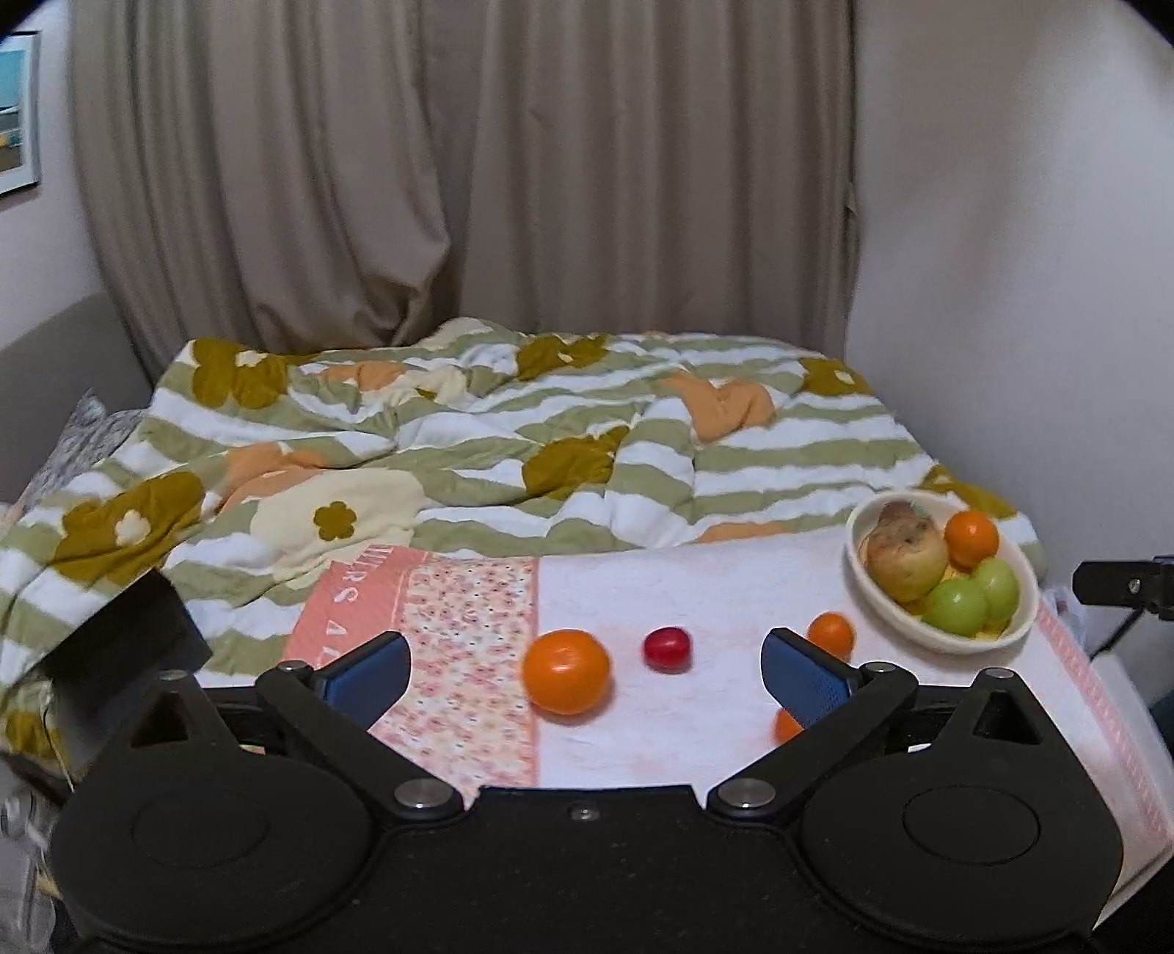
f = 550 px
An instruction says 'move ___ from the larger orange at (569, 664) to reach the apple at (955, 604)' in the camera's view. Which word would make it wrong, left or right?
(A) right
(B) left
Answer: B
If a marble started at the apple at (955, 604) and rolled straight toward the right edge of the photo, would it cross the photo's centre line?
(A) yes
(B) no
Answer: B
